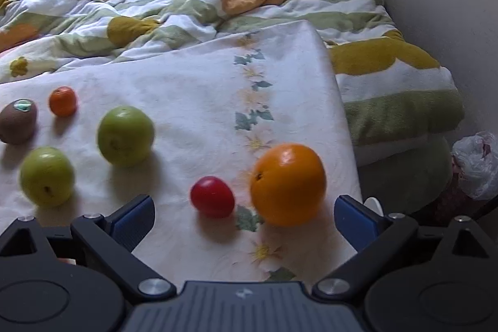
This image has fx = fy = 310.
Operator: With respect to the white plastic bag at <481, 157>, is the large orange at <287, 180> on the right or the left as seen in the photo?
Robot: Left
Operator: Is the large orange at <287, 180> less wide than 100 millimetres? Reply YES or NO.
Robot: YES
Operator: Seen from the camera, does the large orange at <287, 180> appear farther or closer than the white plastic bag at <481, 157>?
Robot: Closer
